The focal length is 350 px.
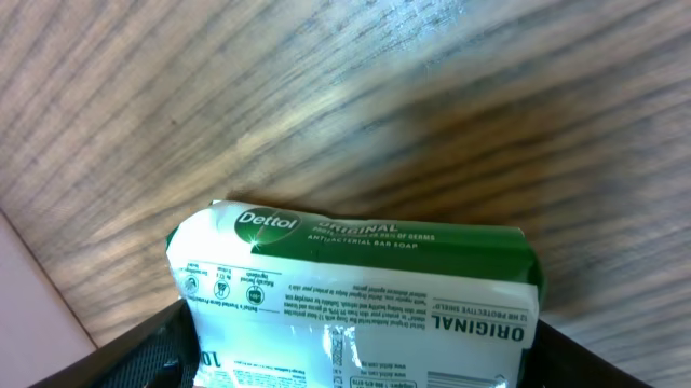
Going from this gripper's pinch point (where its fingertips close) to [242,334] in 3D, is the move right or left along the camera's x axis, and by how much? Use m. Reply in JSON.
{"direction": "left", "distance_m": 0.022}

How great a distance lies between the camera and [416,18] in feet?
0.279

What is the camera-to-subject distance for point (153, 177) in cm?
11.9

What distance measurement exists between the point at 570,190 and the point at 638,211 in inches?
0.64

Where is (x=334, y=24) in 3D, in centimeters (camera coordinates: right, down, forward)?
(-0.2, -4.4, 9.0)

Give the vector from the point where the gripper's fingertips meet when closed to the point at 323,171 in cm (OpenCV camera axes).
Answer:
(-0.5, -4.1, 0.8)

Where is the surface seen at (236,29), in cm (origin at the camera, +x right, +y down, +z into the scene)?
(-3.0, -4.6, 9.8)

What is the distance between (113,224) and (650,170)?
0.165m

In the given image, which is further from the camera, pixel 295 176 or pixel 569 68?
pixel 295 176

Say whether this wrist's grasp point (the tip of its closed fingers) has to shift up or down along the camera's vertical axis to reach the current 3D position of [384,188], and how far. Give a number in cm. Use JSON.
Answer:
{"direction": "up", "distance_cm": 3.6}

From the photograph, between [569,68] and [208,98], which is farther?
[208,98]

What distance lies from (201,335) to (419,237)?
55 millimetres

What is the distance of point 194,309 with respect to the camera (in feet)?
0.276

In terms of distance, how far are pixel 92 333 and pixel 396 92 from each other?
160 millimetres

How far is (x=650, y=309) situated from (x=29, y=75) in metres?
0.204

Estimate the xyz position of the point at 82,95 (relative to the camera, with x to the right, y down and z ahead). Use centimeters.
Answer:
(-8.8, -3.3, 11.7)

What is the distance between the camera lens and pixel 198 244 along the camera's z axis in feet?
0.259

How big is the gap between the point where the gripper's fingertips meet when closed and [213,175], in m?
0.060

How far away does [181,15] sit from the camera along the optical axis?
0.101 m

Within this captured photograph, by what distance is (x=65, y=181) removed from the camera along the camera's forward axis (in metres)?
0.130

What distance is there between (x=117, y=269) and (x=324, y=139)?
3.97 inches

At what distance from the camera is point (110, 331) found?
0.146 m

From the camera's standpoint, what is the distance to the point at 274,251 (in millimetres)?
75

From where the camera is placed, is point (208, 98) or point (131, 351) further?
point (208, 98)

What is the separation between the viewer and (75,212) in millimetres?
133
